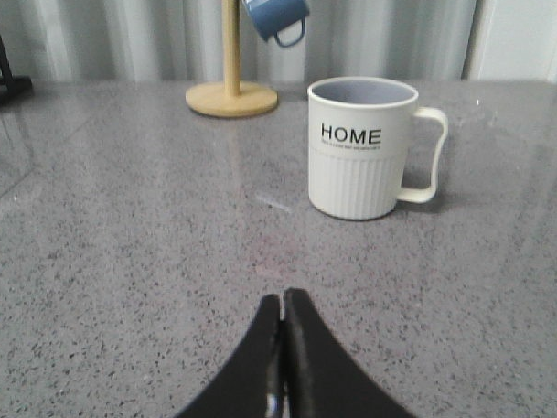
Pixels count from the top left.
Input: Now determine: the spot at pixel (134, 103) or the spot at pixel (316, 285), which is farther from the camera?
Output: the spot at pixel (134, 103)
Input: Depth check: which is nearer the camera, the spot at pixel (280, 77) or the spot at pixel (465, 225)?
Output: the spot at pixel (465, 225)
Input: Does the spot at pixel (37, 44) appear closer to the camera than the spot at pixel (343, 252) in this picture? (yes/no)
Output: no
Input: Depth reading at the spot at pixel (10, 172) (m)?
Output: 0.442 m
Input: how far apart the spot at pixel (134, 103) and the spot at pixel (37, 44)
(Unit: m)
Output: 0.255 m
